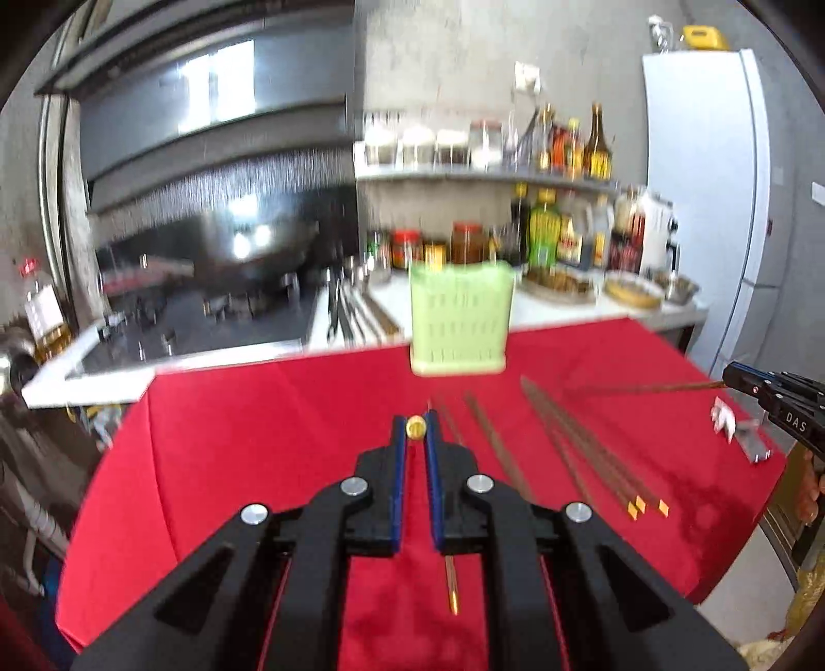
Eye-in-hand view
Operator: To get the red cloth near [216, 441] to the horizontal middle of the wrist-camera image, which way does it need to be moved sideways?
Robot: right
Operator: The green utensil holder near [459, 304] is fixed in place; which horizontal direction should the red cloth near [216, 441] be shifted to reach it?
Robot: right
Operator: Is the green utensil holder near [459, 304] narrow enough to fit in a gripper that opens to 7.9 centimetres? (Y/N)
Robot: N.
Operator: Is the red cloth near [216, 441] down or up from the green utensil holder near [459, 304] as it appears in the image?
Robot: down
